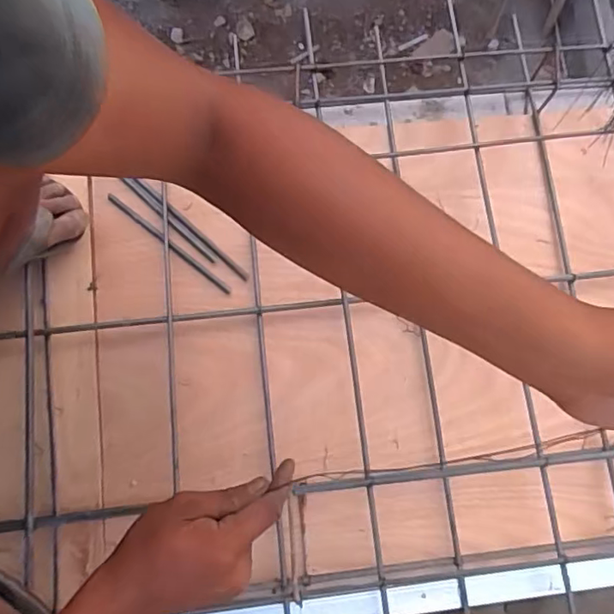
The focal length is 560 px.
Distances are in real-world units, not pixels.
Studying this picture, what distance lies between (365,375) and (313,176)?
17.05 inches

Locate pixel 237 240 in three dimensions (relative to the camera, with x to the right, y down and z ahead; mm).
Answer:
(-91, -87, 731)

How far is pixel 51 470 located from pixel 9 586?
0.428ft

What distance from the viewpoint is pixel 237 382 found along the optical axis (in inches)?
27.39

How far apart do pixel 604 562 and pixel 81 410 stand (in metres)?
0.643

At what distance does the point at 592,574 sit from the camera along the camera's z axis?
64.8 centimetres

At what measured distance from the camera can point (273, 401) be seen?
689mm

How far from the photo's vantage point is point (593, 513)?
672 mm

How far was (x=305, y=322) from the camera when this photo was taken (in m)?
0.698

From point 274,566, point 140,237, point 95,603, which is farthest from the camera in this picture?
point 140,237

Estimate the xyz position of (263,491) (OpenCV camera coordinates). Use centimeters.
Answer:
(-3.1, 13.4, 40.3)

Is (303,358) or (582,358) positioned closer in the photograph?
(582,358)

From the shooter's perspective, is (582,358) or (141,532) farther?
(141,532)

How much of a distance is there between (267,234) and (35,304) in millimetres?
467

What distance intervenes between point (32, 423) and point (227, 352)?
0.802ft

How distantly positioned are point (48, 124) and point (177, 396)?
49.8cm

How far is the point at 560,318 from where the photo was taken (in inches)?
10.54

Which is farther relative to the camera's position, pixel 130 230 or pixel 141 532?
pixel 130 230

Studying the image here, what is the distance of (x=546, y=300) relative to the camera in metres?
0.273

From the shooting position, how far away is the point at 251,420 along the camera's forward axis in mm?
690

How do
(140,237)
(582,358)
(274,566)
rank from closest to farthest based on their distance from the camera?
(582,358) < (274,566) < (140,237)

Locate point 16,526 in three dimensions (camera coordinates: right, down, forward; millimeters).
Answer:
(-312, 235, 598)

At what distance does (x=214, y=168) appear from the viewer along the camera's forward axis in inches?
12.35
